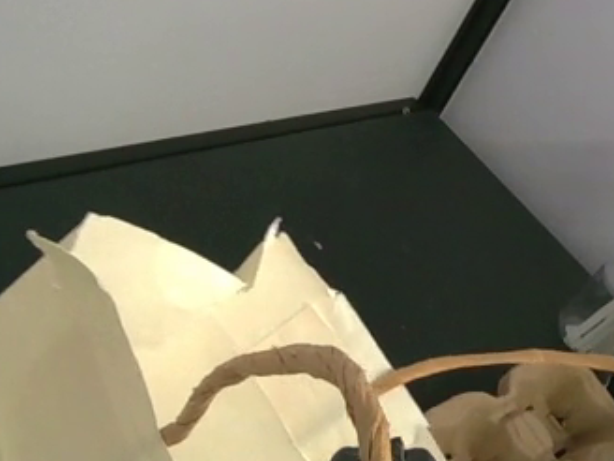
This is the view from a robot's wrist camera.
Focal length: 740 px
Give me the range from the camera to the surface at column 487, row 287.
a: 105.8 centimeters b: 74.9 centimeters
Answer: b
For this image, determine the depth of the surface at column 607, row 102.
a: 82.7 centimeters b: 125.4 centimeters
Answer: a
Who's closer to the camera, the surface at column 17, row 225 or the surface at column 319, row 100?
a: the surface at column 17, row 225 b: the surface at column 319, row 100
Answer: a
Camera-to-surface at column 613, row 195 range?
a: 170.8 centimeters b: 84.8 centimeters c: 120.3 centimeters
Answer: b
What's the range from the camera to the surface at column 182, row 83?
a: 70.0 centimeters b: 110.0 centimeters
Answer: a
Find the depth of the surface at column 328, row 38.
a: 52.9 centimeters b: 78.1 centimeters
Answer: b
